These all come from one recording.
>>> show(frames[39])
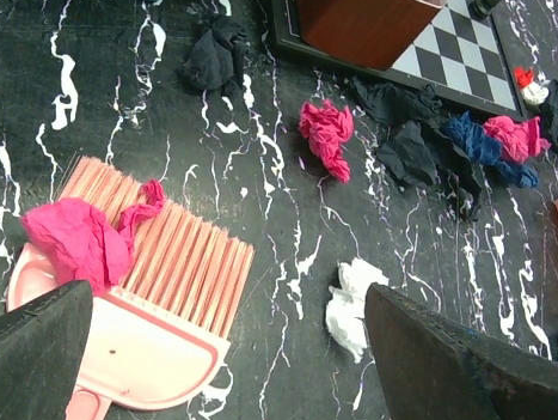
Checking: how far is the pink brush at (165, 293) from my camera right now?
25.1 centimeters
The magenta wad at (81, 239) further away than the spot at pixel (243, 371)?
no
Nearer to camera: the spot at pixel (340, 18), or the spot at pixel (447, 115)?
the spot at pixel (340, 18)
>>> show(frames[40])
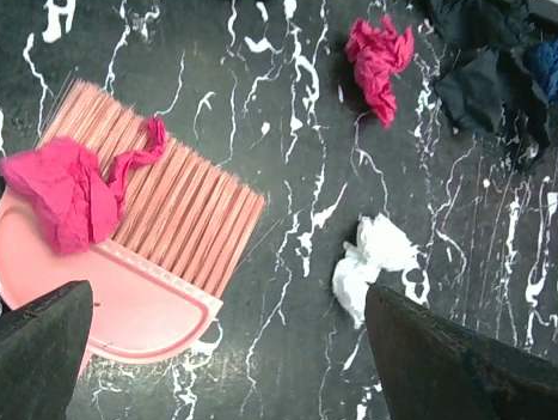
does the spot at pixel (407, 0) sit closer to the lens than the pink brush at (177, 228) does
no
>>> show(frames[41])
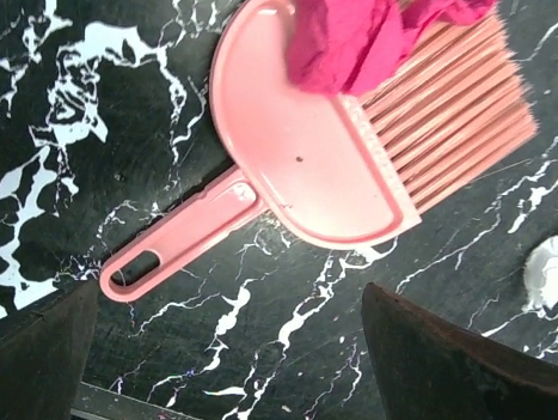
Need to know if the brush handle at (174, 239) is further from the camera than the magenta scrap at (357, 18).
yes
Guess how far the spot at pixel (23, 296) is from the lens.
19.5 centimeters
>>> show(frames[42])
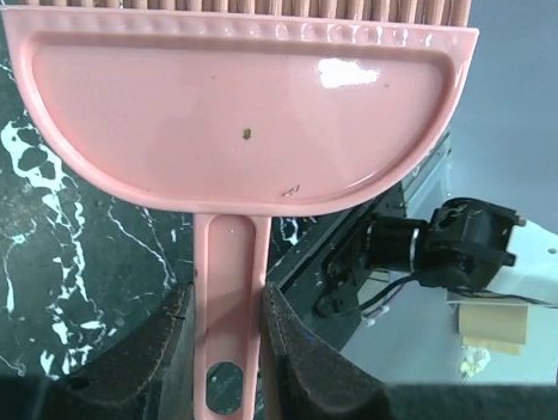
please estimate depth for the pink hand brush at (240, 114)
12.6 centimeters
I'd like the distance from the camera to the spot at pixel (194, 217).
13.5 centimeters
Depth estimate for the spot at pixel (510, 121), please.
69.7 centimeters
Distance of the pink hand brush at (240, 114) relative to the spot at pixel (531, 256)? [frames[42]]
41.5 centimeters
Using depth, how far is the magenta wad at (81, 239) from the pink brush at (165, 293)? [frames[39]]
5.7 centimeters
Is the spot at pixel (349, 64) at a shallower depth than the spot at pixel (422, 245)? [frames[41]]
yes
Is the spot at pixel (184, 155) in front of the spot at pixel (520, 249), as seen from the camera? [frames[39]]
yes
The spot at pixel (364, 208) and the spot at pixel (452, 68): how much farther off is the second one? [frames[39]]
10.4 centimeters
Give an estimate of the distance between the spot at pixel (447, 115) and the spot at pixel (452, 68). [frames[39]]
4.4 centimeters
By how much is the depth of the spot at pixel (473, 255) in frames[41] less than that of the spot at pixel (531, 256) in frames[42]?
20.6 centimeters
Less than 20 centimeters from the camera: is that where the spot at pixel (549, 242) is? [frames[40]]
no
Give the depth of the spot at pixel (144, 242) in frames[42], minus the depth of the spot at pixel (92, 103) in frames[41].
13.2 centimeters
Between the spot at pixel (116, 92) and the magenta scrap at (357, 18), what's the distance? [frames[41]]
8.9 centimeters
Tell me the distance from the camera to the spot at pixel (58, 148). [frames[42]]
12.3 centimeters
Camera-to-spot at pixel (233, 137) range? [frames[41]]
18.5 centimeters
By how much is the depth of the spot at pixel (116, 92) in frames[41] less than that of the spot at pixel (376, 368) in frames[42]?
44.9 centimeters
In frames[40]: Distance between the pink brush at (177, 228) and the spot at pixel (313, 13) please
15.9 centimeters
